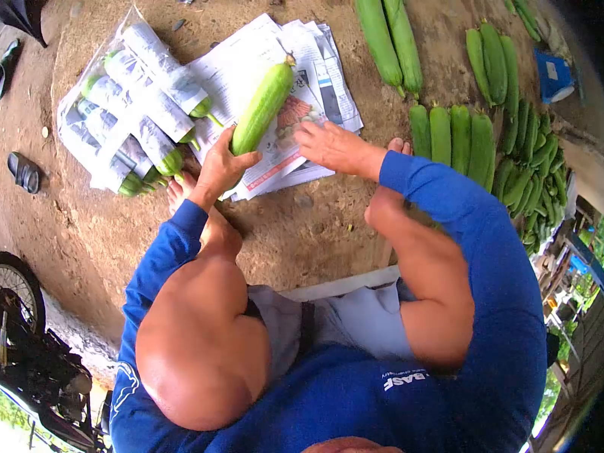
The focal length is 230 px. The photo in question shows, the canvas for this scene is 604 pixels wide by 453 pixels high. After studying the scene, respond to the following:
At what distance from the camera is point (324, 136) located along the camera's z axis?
15.92 inches

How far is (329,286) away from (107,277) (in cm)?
72.4

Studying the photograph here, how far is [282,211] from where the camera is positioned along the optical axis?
0.581 metres

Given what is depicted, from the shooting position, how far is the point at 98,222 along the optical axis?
1.553 ft

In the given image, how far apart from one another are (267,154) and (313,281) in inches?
17.09

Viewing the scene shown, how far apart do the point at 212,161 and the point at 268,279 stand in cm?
44.2

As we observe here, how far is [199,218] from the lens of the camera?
35.9 centimetres

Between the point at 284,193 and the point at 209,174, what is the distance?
21.8cm

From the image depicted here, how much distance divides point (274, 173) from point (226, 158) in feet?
0.467

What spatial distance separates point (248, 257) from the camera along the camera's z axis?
64.9 cm

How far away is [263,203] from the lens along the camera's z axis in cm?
55.9

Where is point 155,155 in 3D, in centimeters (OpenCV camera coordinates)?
(-28.9, -14.5, 38.0)

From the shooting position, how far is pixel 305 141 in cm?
43.3

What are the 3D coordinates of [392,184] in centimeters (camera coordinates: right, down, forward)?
(14.8, -6.8, 35.3)

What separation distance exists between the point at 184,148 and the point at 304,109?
0.276 meters

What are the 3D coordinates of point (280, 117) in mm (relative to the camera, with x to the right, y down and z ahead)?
(-40, -226, 446)

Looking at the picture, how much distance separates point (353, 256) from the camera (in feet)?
2.350

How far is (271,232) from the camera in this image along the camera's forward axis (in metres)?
0.610
